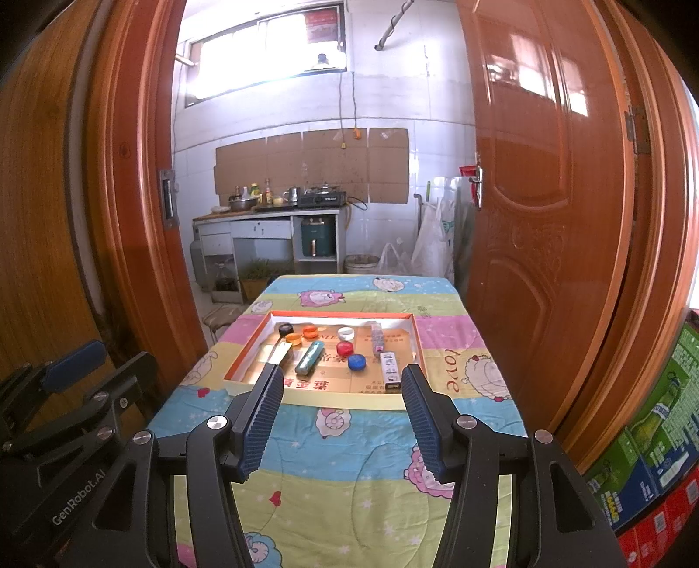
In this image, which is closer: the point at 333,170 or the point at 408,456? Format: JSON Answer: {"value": "point at 408,456"}
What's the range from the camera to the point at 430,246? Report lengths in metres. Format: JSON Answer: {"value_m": 1.52}
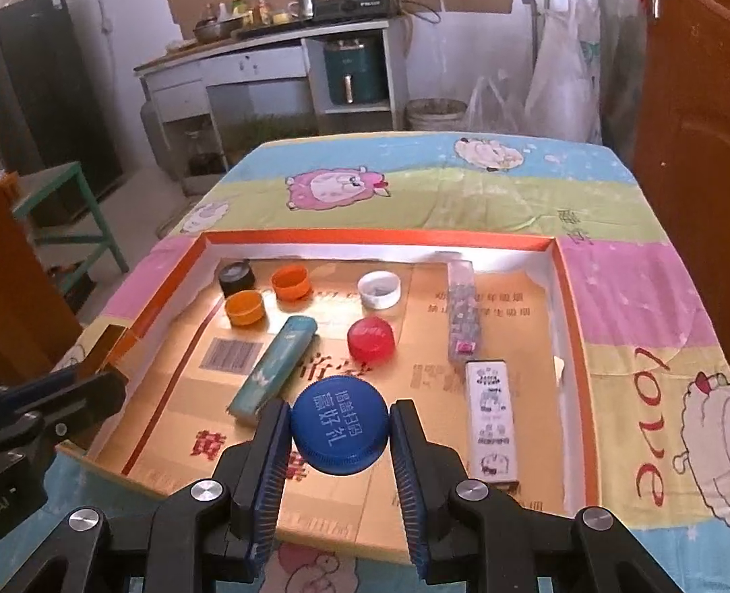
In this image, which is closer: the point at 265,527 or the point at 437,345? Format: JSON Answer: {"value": "point at 265,527"}
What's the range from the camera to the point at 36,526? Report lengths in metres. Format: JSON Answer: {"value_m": 0.18}
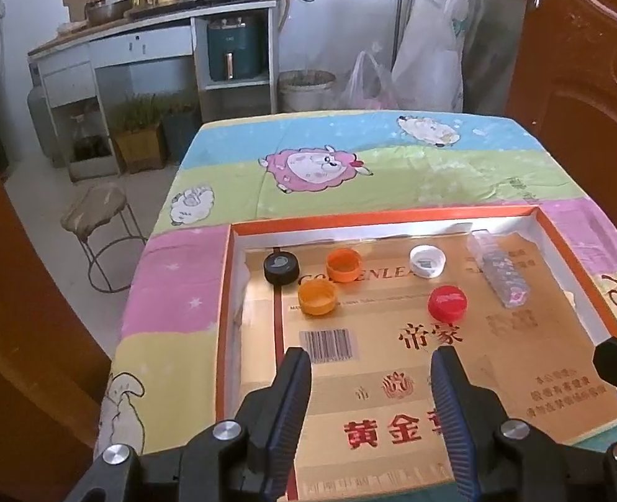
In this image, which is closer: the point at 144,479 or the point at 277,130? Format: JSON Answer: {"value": "point at 144,479"}
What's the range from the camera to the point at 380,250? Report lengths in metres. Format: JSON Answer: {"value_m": 0.34}
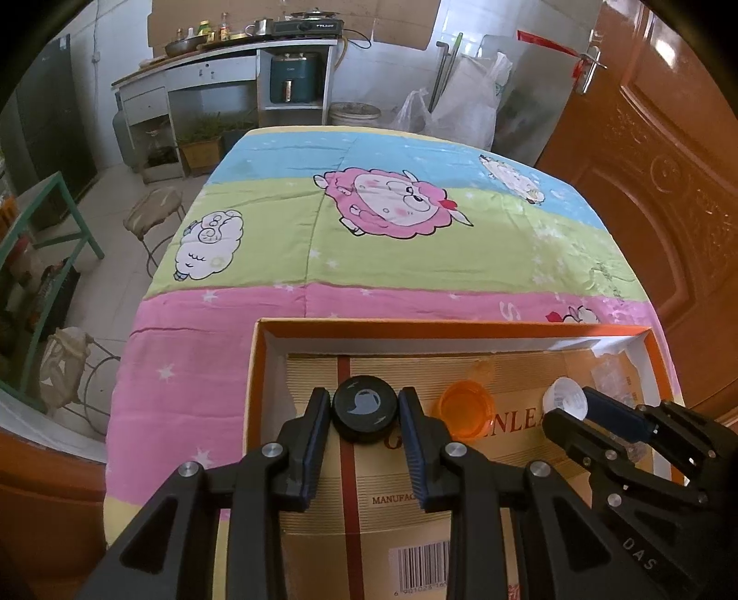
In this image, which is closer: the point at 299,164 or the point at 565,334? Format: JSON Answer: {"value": "point at 565,334"}
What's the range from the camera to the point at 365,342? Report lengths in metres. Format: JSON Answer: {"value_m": 0.13}
